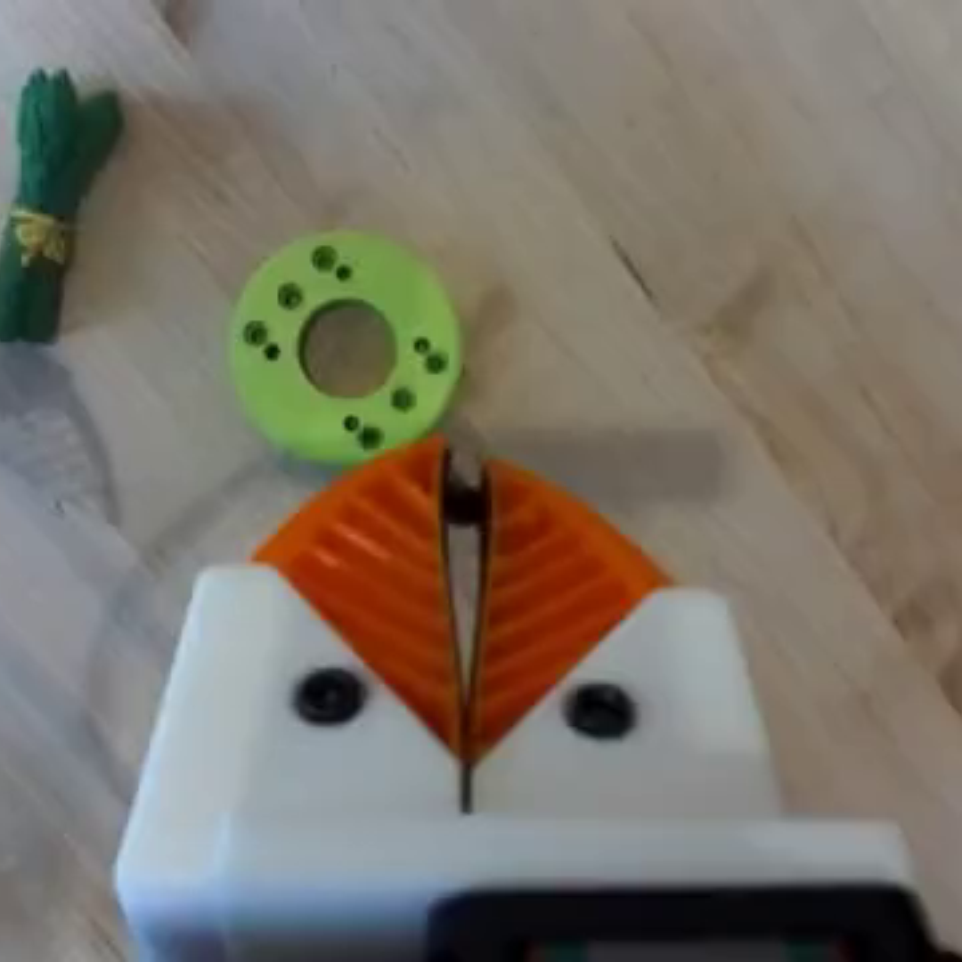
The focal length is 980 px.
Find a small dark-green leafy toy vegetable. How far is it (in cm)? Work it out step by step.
Position in the image: (46, 204)
Endpoints: (28, 343), (76, 86)
Size in pixels = √((76 − 28)² + (343 − 86)²) = 261 px
Real size ≈ 9.6 cm
Distance = focal length × real size / size in pixels = 980 × 9.6 / 261 = 36.0 cm
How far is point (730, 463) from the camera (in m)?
0.406
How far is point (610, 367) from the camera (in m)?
0.400
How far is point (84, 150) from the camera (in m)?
0.366
